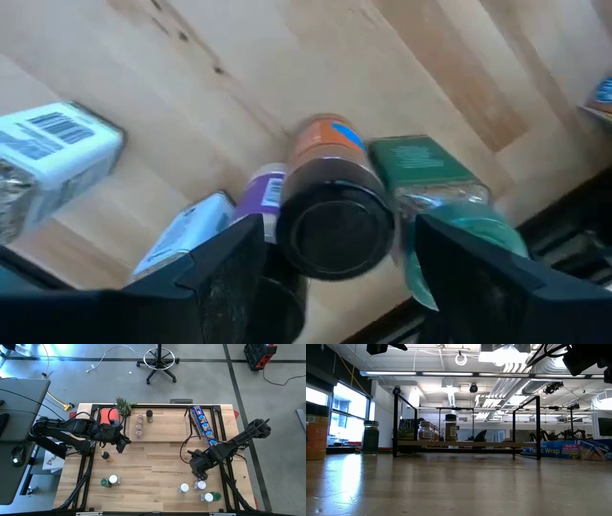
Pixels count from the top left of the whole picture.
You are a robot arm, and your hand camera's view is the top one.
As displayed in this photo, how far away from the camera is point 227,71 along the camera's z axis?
0.191 metres

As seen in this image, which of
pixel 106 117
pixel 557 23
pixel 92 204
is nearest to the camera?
pixel 557 23

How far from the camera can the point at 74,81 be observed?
195 mm

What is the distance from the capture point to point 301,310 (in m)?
0.122

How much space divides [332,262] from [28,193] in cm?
13.8

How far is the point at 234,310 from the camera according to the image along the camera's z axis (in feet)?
0.256

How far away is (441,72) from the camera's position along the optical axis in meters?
0.190

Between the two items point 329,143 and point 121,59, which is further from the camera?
point 121,59

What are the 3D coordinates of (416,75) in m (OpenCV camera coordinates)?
(0.064, -0.061, 0.191)

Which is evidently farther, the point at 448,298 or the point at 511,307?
the point at 448,298

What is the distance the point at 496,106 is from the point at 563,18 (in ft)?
0.187

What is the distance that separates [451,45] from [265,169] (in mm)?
137

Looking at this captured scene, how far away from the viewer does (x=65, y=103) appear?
191 mm

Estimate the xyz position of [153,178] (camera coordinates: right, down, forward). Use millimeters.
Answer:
(-114, 4, 222)

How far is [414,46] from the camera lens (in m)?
0.184

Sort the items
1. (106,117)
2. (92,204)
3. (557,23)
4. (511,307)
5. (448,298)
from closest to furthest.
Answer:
(511,307) → (448,298) → (557,23) → (106,117) → (92,204)

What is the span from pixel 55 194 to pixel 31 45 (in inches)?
4.02

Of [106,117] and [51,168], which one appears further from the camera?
[106,117]

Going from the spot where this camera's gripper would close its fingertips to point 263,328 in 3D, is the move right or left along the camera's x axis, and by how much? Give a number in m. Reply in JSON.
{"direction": "left", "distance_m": 0.029}

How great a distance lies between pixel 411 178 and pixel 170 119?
0.513 feet

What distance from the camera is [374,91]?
195 millimetres

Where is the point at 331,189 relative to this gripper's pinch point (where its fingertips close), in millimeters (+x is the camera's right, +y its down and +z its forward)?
(-4, -13, 1)

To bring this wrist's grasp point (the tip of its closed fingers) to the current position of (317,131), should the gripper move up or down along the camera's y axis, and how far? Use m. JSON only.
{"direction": "up", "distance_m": 0.041}

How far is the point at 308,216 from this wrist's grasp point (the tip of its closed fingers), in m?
0.012

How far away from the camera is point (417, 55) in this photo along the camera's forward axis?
18.6 cm

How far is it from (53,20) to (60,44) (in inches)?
0.51

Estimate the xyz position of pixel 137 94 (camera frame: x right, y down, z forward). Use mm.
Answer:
(-112, -51, 197)
